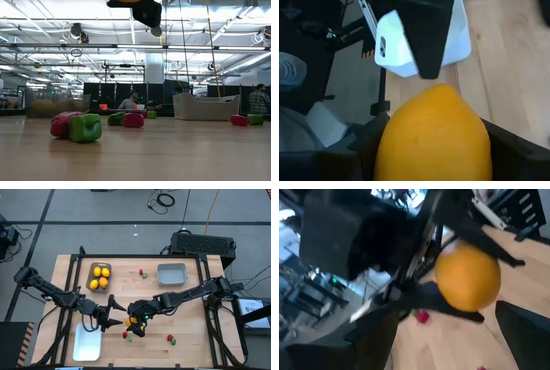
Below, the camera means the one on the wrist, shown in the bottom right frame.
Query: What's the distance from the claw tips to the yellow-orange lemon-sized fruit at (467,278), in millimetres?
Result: 27 mm
